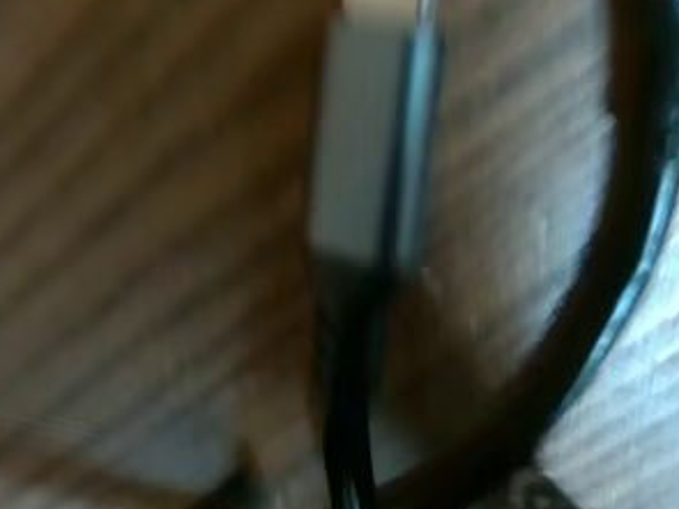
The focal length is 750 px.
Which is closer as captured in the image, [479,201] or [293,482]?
[479,201]

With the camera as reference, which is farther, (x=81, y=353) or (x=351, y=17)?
(x=81, y=353)

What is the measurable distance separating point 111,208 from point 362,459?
0.129 feet

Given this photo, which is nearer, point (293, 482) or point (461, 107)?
point (461, 107)

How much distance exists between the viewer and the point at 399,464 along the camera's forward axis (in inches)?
3.65

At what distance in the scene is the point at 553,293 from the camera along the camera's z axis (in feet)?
0.261

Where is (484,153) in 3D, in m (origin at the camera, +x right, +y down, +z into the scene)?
(0.014, -0.010, 0.072)

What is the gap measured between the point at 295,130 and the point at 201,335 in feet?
0.088

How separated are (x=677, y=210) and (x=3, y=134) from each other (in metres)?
0.067

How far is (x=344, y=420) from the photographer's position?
84 millimetres

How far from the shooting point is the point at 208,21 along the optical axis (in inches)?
2.68

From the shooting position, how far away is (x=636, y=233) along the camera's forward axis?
0.244 feet

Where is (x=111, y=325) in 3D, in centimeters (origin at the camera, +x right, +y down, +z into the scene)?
(-2.5, 0.8, 8.5)

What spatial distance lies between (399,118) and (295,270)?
23mm

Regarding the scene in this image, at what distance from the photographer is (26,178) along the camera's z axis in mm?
77

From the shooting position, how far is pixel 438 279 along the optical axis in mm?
80

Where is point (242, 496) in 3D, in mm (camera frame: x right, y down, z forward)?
(-11, 27, 85)

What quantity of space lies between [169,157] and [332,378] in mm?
29

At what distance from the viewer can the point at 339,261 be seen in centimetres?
7.0

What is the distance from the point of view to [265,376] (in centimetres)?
8.8
